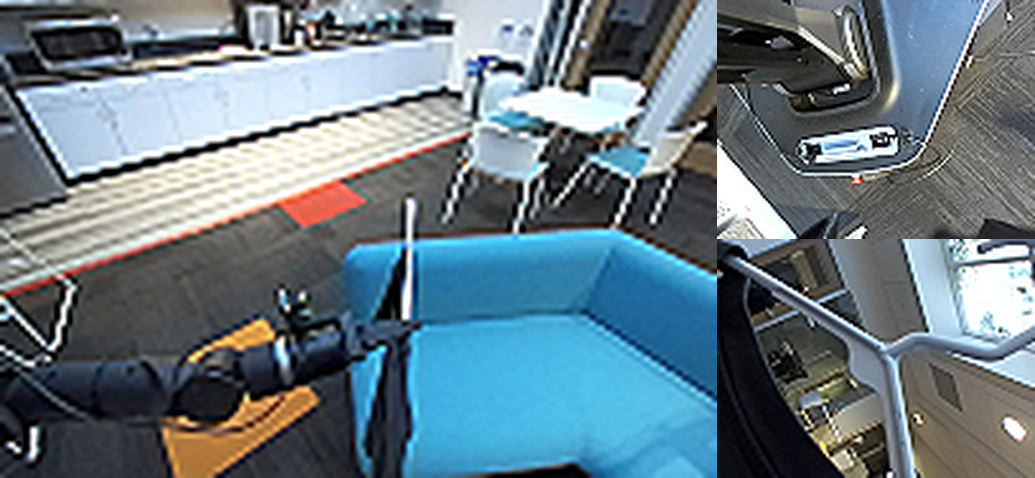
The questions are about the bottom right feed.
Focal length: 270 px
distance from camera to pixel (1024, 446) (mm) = 2887
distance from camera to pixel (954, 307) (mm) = 3845
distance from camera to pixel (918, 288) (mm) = 3559
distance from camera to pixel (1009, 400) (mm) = 2896
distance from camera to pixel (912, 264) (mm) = 3438
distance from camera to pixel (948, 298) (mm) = 3766
